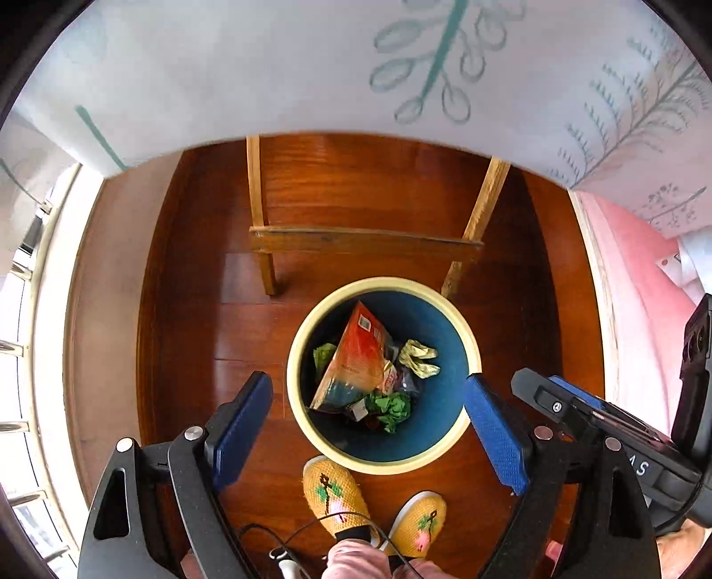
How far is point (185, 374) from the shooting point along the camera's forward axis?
0.583m

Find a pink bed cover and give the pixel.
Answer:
(637, 276)

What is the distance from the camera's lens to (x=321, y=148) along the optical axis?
778 millimetres

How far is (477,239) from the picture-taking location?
513mm

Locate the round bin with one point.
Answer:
(383, 283)

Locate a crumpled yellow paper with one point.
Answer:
(418, 357)

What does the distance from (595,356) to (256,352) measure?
76.1 cm

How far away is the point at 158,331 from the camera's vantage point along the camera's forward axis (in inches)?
22.97

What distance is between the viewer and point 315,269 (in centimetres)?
69.0

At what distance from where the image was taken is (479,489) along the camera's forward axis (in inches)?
23.76

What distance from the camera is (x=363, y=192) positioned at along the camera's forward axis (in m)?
0.760

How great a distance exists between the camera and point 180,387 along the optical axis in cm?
57.3

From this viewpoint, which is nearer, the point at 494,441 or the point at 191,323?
the point at 494,441

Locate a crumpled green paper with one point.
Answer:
[393, 406]

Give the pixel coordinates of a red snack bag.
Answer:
(356, 356)

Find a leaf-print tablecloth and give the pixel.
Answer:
(312, 67)

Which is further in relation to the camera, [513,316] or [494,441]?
[513,316]

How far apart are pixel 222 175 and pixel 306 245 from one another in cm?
50.8

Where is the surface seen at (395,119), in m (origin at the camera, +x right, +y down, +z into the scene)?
(0.011, -0.069, 0.086)

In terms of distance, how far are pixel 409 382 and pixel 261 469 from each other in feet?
1.415

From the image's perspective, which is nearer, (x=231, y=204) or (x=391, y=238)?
(x=391, y=238)

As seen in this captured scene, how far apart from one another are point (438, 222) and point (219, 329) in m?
0.677

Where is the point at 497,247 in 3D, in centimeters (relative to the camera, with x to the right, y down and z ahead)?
(40.4, -17.3, 76.5)
